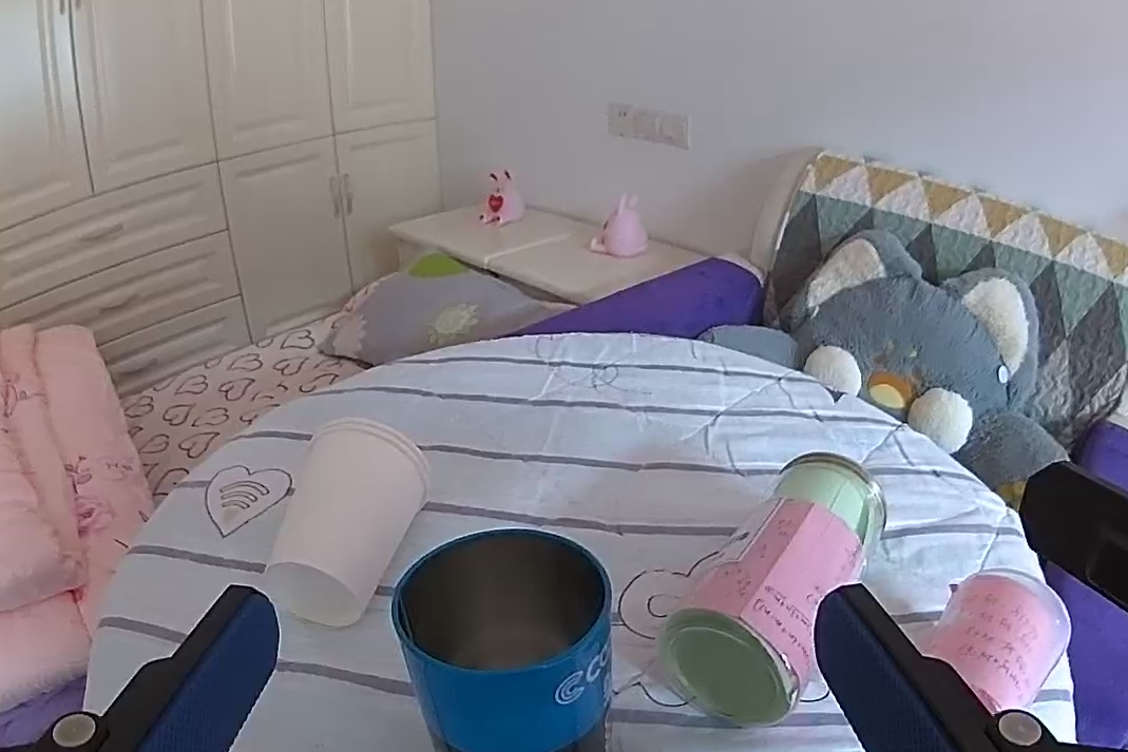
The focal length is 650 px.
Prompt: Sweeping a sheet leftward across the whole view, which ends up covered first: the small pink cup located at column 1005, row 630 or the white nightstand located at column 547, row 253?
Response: The small pink cup

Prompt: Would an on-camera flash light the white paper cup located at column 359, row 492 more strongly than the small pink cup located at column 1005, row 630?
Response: No

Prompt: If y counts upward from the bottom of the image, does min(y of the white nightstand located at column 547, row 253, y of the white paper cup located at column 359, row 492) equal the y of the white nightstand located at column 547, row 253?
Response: No

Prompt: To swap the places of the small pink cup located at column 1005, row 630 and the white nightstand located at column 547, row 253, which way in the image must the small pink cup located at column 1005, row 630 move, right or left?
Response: Left

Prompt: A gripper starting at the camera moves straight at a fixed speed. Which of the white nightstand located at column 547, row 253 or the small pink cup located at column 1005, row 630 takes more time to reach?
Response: The white nightstand

